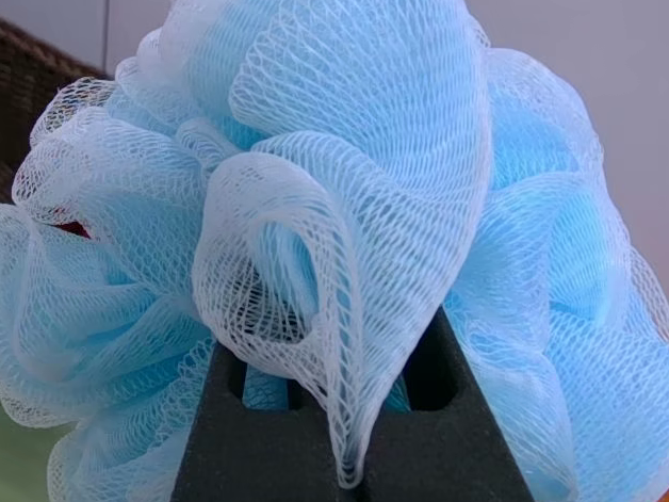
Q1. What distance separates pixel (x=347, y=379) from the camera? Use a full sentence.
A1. Pixel (x=347, y=379) lies at roughly 0.078 metres from the camera.

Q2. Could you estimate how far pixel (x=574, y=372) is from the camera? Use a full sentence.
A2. The z-distance from the camera to pixel (x=574, y=372) is 0.111 metres.

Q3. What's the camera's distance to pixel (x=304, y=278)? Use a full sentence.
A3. Pixel (x=304, y=278) lies at roughly 0.080 metres from the camera.

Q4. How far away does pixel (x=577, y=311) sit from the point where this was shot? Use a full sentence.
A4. Pixel (x=577, y=311) sits 0.114 metres from the camera.

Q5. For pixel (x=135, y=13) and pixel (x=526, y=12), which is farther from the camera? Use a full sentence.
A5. Between pixel (x=135, y=13) and pixel (x=526, y=12), the object deeper in the scene is pixel (x=135, y=13).

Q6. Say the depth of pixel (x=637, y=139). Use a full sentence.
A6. Relative to the camera, pixel (x=637, y=139) sits at a depth of 0.318 metres.

